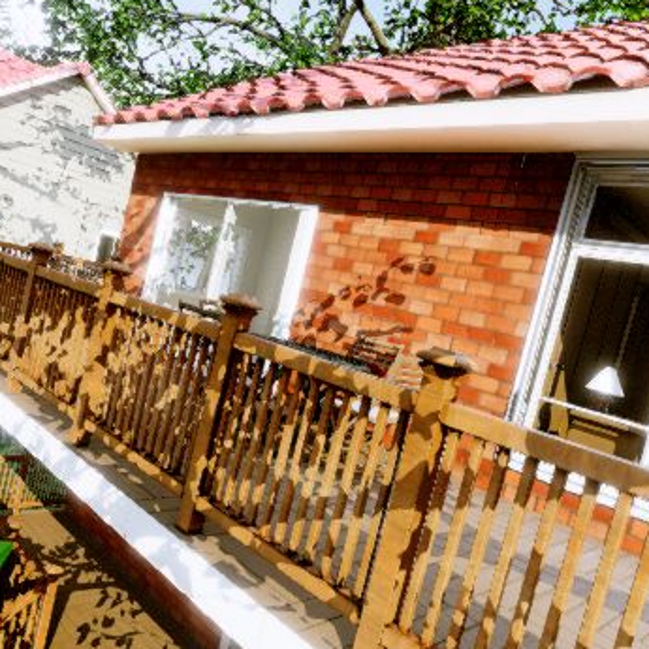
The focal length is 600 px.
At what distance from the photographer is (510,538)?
1785mm

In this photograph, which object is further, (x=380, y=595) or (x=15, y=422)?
(x=15, y=422)

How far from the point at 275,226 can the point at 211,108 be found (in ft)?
14.4

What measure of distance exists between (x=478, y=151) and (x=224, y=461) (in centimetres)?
380

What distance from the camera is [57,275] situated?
385cm

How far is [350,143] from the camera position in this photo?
233 inches

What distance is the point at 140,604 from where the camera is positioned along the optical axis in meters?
7.20

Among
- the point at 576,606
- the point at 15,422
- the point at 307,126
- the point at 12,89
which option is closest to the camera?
the point at 576,606

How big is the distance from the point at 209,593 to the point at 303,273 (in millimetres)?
4361

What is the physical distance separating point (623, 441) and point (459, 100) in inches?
110

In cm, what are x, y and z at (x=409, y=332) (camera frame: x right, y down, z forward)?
(73, 7, 553)

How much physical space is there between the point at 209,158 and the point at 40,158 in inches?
396

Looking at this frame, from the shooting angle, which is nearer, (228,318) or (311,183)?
(228,318)

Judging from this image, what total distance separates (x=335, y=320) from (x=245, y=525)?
148 inches

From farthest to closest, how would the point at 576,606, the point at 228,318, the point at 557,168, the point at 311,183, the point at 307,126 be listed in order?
the point at 311,183 > the point at 307,126 > the point at 557,168 > the point at 576,606 > the point at 228,318

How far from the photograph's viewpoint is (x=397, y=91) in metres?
5.27

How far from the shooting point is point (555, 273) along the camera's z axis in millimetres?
4752

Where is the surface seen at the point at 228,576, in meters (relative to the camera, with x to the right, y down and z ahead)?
(-0.40, 1.02, 2.40)

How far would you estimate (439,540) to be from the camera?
11.4ft

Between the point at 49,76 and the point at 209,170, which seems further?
the point at 49,76

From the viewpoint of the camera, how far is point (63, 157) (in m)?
15.9

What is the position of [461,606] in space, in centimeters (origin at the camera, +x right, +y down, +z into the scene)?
(40, 85, 185)

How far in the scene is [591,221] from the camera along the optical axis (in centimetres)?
528
